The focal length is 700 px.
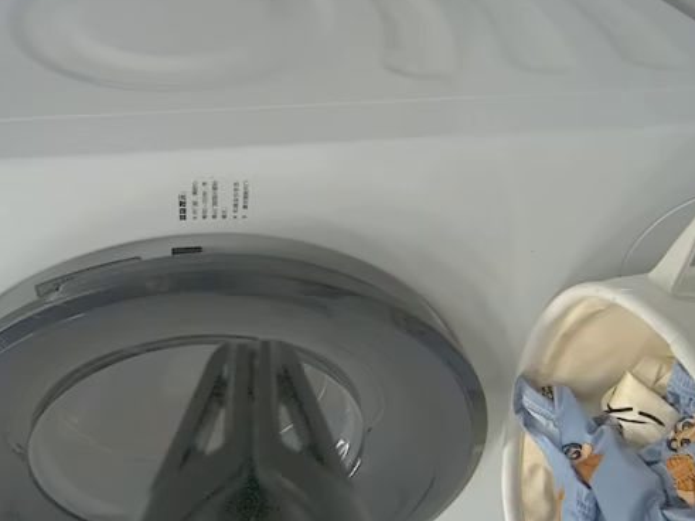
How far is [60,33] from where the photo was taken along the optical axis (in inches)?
21.28

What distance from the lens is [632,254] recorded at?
1.849 ft

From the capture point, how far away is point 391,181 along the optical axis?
469 mm

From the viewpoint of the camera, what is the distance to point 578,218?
52.8cm

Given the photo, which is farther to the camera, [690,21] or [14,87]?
[690,21]

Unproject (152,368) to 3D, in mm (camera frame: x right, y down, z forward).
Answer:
(-158, 87, 547)

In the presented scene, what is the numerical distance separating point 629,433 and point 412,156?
0.255 meters

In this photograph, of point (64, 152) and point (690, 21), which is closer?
point (64, 152)

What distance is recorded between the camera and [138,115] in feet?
1.470

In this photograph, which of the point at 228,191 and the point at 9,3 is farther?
the point at 9,3

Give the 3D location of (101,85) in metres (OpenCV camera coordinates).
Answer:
(-0.175, -0.124, 0.475)

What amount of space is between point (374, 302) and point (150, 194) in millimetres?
168

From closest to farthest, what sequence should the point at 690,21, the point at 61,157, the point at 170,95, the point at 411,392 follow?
1. the point at 61,157
2. the point at 170,95
3. the point at 411,392
4. the point at 690,21

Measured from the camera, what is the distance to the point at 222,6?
1.989ft

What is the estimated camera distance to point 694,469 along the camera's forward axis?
0.477 m

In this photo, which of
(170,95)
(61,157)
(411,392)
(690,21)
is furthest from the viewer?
(690,21)

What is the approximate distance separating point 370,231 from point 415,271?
0.182ft

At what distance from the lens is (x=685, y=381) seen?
0.505 metres

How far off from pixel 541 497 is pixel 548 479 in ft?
0.061

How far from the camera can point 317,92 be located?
0.494m

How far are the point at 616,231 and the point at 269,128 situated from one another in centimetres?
27.4

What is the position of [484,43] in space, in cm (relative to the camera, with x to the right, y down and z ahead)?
(10.9, -17.7, 58.4)

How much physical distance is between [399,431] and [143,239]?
0.278m
